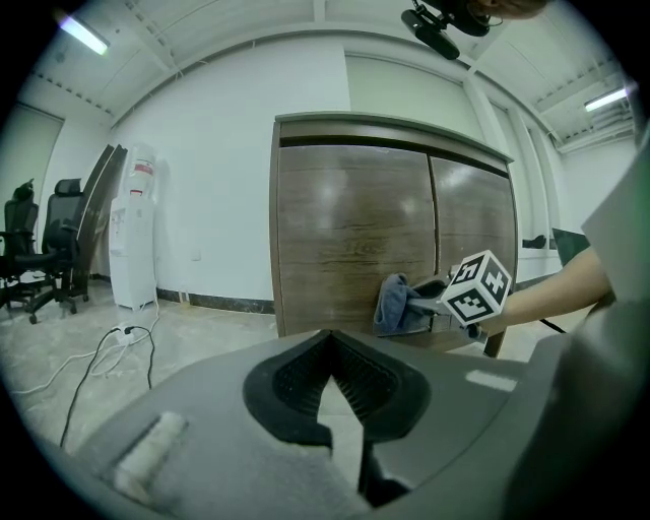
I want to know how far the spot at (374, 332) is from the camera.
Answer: 12.8 inches.
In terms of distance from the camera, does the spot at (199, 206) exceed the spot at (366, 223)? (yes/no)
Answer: Yes.
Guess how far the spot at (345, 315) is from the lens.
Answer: 12.9 inches.
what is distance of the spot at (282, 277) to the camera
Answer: 12.6 inches.
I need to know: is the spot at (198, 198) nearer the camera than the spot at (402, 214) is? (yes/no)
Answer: No.
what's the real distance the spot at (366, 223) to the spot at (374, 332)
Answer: 9.8 inches.
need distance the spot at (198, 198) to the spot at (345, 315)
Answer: 45.7 inches.
